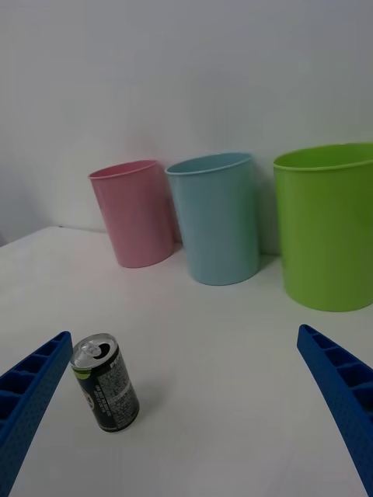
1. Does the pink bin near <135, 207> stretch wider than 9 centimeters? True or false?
true
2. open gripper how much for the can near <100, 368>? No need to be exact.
around 5 centimeters
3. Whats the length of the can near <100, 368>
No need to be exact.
around 11 centimeters
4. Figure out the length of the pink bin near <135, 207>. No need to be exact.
around 27 centimeters
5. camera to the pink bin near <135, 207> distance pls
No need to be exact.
around 66 centimeters
